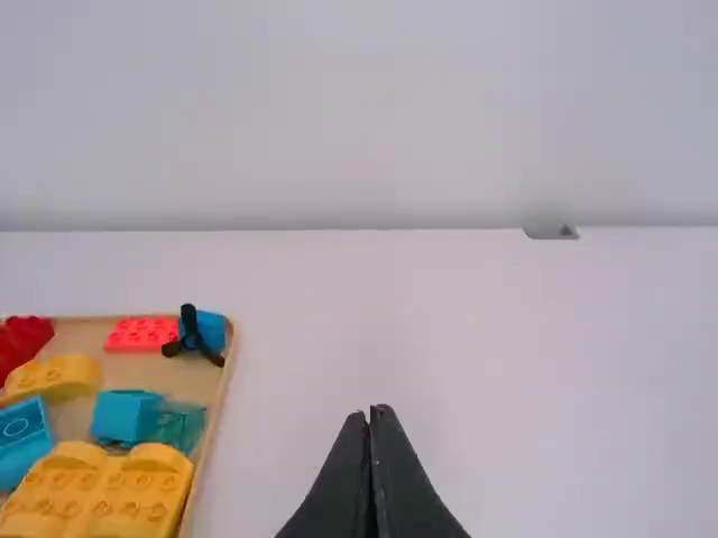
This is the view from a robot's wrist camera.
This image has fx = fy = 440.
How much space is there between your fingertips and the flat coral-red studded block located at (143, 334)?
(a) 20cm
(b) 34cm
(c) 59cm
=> b
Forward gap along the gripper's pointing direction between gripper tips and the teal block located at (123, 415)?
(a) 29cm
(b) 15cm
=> b
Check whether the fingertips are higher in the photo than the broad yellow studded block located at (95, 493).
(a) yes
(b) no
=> a
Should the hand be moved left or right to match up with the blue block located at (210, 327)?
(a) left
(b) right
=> a
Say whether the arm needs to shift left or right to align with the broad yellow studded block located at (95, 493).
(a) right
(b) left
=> b
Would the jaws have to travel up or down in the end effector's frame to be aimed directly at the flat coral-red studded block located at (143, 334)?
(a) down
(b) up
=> a
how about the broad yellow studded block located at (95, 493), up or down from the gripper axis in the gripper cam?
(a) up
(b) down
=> b
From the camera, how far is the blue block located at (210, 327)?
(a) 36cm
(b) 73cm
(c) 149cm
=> a
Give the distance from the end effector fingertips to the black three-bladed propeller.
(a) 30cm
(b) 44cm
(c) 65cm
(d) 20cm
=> a
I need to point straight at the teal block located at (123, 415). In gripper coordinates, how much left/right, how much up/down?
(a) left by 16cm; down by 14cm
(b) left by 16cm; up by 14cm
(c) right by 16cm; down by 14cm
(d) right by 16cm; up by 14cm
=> a
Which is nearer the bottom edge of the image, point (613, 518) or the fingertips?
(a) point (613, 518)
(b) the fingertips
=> a
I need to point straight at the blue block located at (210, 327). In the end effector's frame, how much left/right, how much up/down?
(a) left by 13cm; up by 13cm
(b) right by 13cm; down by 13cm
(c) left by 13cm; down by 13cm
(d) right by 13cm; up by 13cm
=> c
